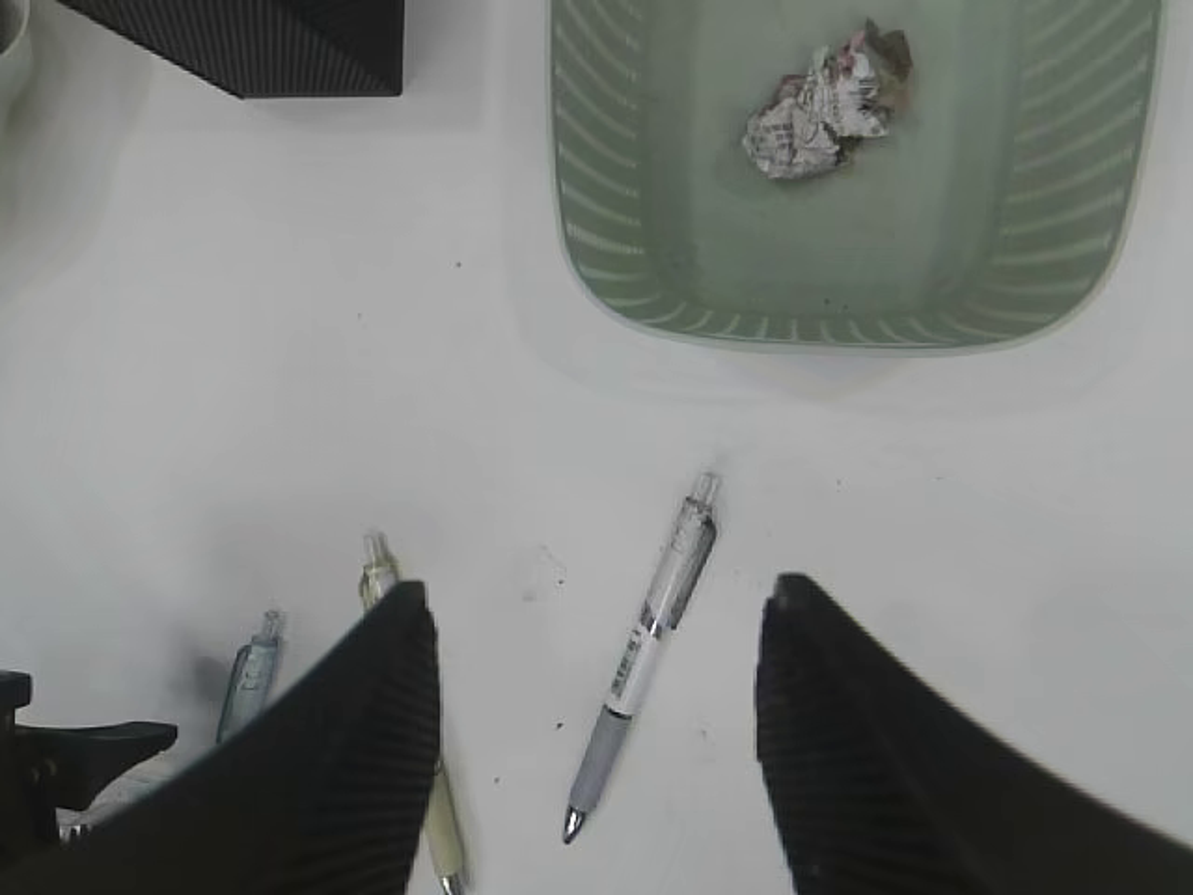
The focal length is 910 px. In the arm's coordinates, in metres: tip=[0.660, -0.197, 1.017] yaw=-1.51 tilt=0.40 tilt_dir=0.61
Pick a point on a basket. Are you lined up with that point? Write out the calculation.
Basket: pixel (966, 232)
Spot straight below the gripper: (709, 427)
Offset right in the picture ≈ 0.087 m
Offset up in the picture ≈ 0.069 m
Picture right, in the arm's axes = (cos(yaw), sin(yaw)) = (cos(-1.51), sin(-1.51)) = (0.061, -0.998)
Picture up, in the arm's axes = (-sin(yaw), cos(yaw)) = (0.998, 0.061)
Move = offset right × picture right + offset up × picture up = 0.087 × (0.061, -0.998) + 0.069 × (0.998, 0.061) = (0.074, -0.083) m
New position = tip + move = (0.660, -0.197) + (0.074, -0.083) = (0.734, -0.280) m
Distance to move = √(0.074² + (-0.083)²) = 0.111 m
Lined up (within 0.02 m)? 0.111 ≥ 0.02, so no
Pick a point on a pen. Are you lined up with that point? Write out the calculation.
Pen: pixel (694, 532)
Spot straight below the gripper: (709, 427)
Offset right in the picture ≈ -0.004 m
Offset up in the picture ≈ -0.038 m
Picture right, in the arm's axes = (cos(yaw), sin(yaw)) = (cos(-1.51), sin(-1.51)) = (0.061, -0.998)
Picture up, in the arm's axes = (-sin(yaw), cos(yaw)) = (0.998, 0.061)
Move = offset right × picture right + offset up × picture up = -0.004 × (0.061, -0.998) + (-0.038) × (0.998, 0.061) = (-0.038, 0.002) m
New position = tip + move = (0.660, -0.197) + (-0.038, 0.002) = (0.622, -0.195) m
Distance to move = √((-0.038)² + 0.002²) = 0.038 m
Lined up (within 0.02 m)? 0.038 ≥ 0.02, so no
